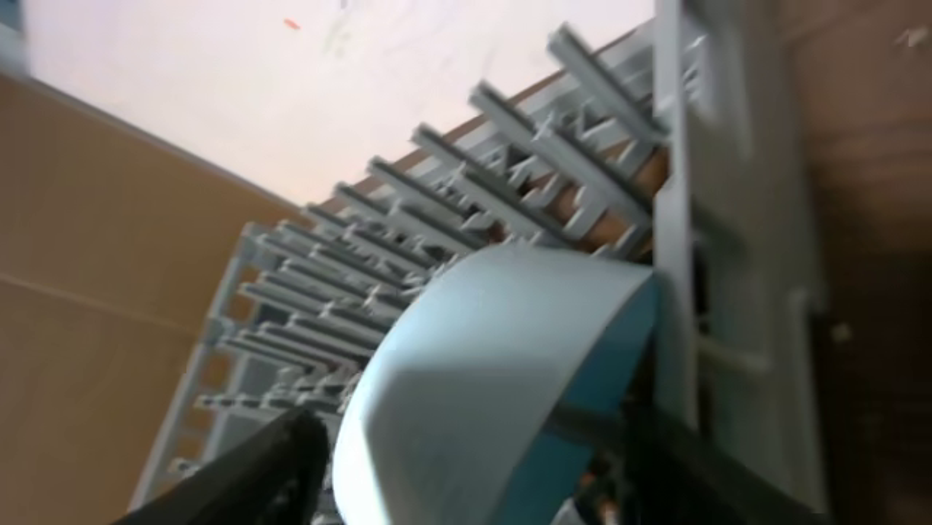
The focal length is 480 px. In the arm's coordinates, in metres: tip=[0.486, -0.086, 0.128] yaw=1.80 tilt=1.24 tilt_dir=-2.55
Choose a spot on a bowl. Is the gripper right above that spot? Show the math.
Bowl: at (495, 366)
Going straight down, the gripper lands at: (465, 431)
Gap right in the image ≈ 0.011 m
Gap up in the image ≈ 0.010 m
Image right, in the arm's axes = (cos(yaw), sin(yaw)) = (cos(1.80), sin(1.80)) = (-0.227, 0.974)
Image up, in the arm's axes = (-sin(yaw), cos(yaw)) = (-0.974, -0.227)
Move = gap right · image right + gap up · image up = 0.011 · (-0.227, 0.974) + 0.010 · (-0.974, -0.227) = (-0.012, 0.008) m
New position = tip + move = (0.486, -0.086) + (-0.012, 0.008) = (0.474, -0.078) m
Length of the move = √((-0.012)² + 0.008²) = 0.014 m
Lined up (within 0.02 m)? 0.014 < 0.02, so yes
